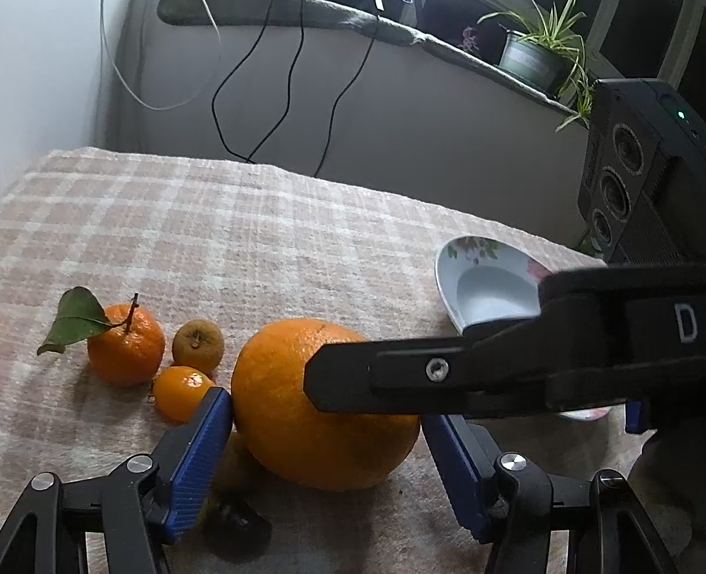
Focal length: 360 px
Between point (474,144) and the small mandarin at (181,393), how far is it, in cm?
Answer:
69.6 cm.
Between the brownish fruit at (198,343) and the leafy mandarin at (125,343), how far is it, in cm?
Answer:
3.4 cm.
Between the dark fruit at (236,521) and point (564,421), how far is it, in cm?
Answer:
22.2 cm.
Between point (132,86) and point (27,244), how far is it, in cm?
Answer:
44.0 cm.
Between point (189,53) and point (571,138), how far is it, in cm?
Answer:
80.3 cm.
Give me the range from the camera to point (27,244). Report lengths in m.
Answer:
0.166 m.
